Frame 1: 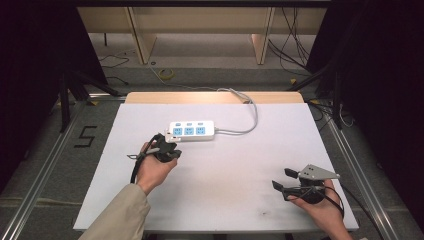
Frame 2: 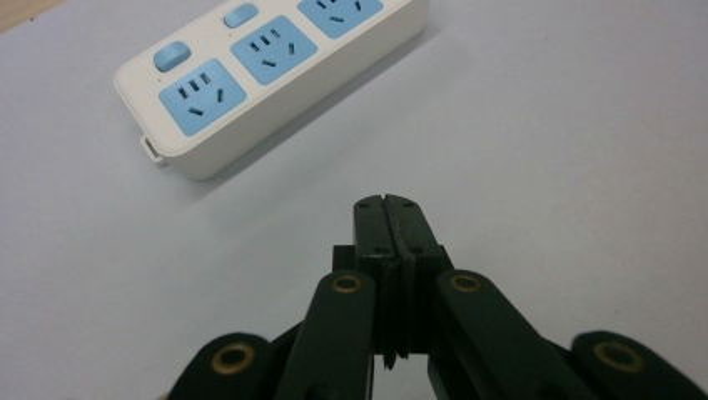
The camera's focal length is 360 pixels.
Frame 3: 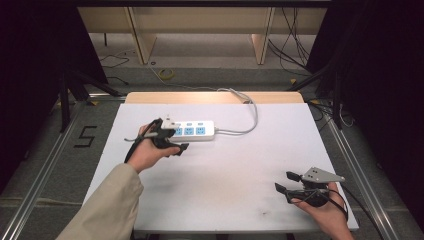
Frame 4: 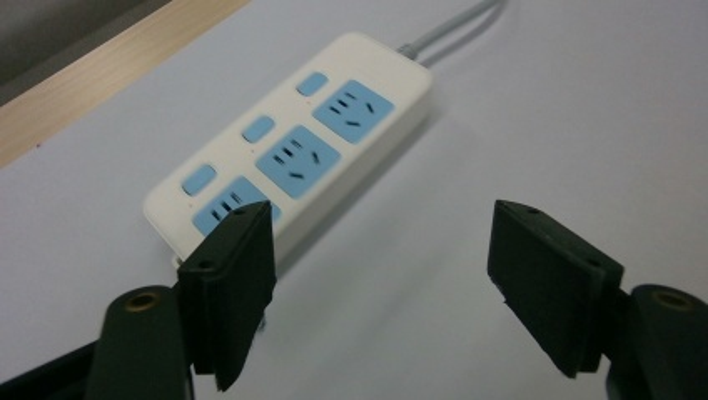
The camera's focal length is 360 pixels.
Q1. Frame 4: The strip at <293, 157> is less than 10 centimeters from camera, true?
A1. No.

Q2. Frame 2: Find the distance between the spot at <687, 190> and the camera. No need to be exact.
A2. 17 centimeters.

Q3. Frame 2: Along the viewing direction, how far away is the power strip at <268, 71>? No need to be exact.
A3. 18 centimeters.

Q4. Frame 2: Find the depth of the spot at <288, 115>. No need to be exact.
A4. 19 centimeters.

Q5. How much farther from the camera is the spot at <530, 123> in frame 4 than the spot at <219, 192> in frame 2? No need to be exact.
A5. 4 centimeters.

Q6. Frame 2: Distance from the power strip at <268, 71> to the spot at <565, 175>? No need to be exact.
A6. 15 centimeters.

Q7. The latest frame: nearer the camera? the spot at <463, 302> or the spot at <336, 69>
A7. The spot at <463, 302>.

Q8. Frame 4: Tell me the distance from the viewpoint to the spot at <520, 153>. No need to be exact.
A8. 22 centimeters.

